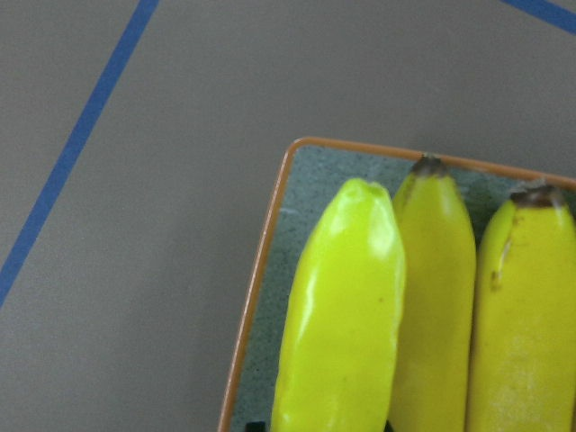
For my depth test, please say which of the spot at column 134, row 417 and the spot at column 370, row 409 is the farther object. spot at column 134, row 417
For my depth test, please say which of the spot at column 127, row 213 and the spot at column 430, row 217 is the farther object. spot at column 127, row 213
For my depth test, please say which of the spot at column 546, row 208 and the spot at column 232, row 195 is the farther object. spot at column 232, row 195
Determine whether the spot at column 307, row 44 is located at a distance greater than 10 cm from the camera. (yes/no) yes
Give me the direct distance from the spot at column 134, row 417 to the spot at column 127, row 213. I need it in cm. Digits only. 11.2
